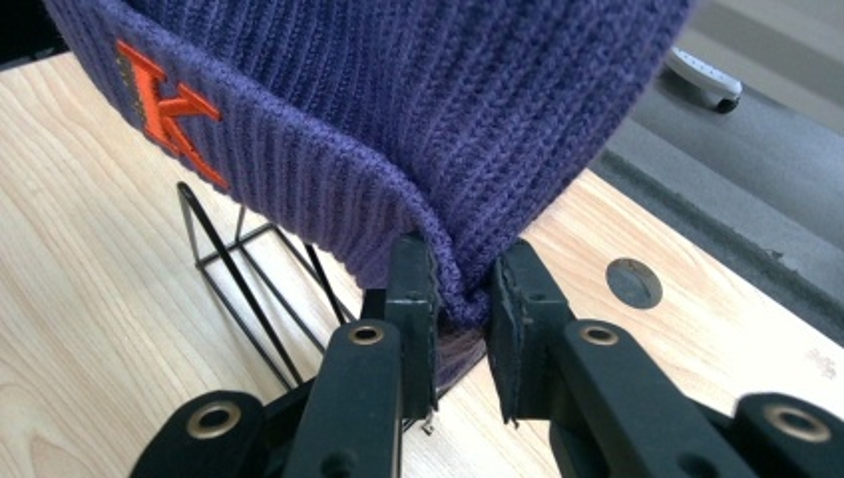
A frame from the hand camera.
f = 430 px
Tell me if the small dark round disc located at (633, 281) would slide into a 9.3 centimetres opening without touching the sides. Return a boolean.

True

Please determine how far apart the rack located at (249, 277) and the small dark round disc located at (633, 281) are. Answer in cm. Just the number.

31.7

